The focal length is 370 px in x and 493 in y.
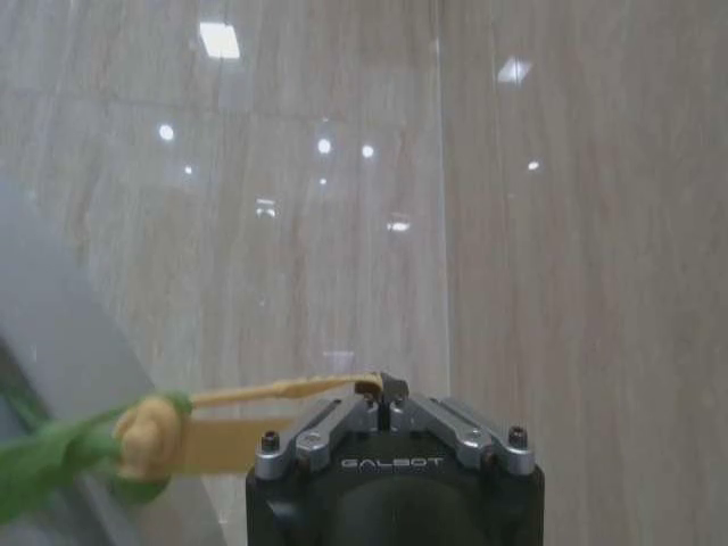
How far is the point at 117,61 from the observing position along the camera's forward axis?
76.6 centimetres

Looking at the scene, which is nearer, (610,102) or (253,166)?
(610,102)

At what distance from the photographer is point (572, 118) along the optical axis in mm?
382

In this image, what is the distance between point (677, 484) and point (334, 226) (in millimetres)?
595

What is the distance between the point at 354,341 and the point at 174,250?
1.200ft

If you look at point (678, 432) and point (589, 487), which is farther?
point (589, 487)

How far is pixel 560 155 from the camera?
0.40 meters

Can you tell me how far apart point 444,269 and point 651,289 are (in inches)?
18.32

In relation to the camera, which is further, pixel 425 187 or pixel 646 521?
pixel 425 187

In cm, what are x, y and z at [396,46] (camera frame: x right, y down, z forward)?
(6.4, -40.1, 85.2)

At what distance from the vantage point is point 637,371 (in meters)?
0.29

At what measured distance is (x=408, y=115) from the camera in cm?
81.5

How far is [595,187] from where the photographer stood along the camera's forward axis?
344 mm

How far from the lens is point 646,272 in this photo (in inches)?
11.16

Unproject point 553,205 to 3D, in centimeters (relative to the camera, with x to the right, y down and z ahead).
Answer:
(20.3, -6.0, 40.6)

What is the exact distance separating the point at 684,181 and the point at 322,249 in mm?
569

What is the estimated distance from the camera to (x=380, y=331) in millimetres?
705
